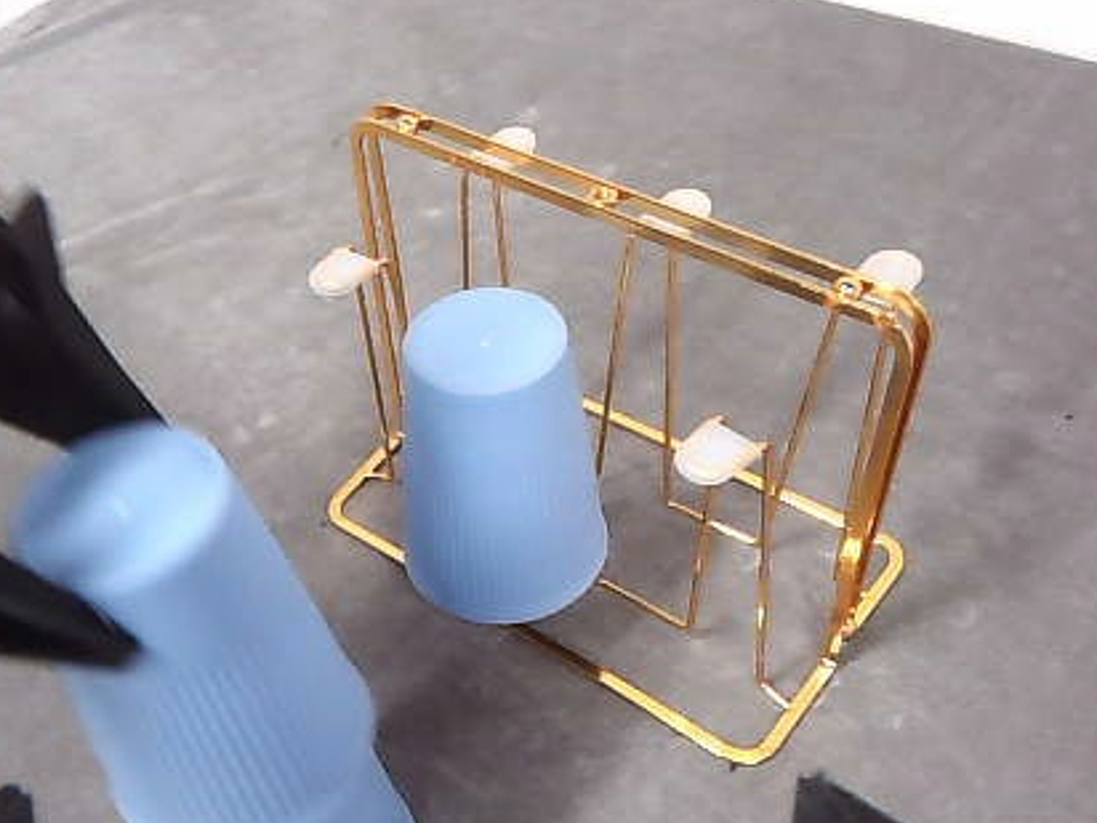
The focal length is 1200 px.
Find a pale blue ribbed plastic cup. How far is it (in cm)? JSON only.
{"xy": [235, 731], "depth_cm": 32.7}
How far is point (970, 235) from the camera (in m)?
0.626
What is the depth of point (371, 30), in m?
0.842
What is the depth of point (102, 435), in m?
0.321
